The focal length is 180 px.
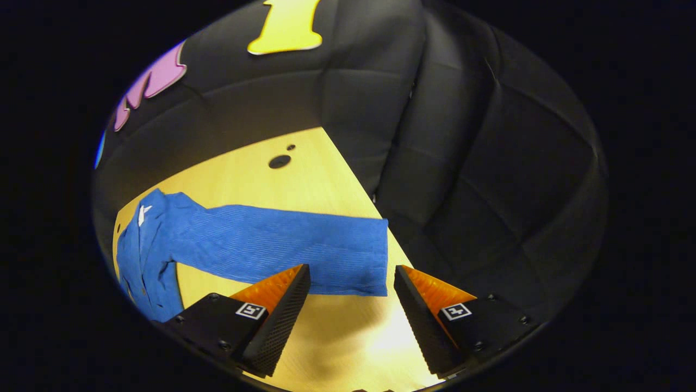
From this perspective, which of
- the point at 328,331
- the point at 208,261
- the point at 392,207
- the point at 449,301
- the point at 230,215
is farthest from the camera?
the point at 392,207

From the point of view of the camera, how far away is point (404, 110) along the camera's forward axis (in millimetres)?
483

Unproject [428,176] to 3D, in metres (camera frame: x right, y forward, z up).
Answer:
(0.272, 0.546, 0.095)

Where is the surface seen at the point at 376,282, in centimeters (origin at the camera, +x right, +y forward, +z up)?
(3.5, 20.1, -12.1)

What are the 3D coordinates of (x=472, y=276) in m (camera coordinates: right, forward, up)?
(0.450, 0.458, -0.314)

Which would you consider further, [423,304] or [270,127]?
[270,127]

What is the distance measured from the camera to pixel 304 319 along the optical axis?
0.538 ft

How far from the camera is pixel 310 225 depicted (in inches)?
10.30

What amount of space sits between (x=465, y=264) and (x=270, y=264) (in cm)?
61.9

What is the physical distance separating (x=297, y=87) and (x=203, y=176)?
1.205 ft

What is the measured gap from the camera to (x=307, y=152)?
0.400 m

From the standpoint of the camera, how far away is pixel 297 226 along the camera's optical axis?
0.852 feet

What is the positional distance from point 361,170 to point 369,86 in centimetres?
36.7

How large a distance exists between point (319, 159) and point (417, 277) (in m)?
0.341

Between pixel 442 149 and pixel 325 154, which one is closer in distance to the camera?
pixel 325 154

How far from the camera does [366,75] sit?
35.7 centimetres

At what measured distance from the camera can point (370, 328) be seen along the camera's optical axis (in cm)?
15.8

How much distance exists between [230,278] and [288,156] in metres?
0.324

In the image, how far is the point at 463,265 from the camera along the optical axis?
19.38 inches

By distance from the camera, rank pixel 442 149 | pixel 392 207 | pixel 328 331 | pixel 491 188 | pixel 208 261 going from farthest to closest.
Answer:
1. pixel 392 207
2. pixel 442 149
3. pixel 491 188
4. pixel 208 261
5. pixel 328 331

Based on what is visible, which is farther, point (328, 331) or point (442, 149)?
point (442, 149)

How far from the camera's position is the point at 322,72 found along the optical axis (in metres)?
0.318

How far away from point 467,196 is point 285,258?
52.1 centimetres
